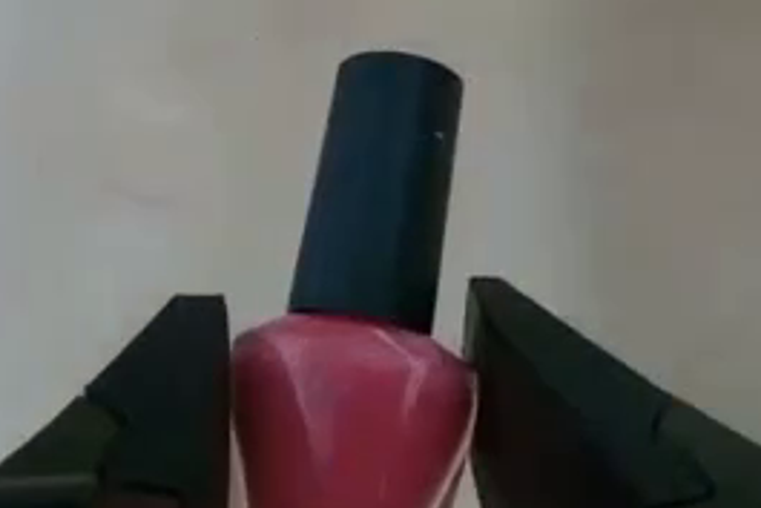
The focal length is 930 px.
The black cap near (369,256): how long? 2.9 centimetres
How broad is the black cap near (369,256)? 1.4 centimetres
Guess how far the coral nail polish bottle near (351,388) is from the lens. 8.9 centimetres
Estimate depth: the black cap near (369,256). 9.7 centimetres
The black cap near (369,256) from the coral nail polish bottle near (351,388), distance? 1.4 centimetres
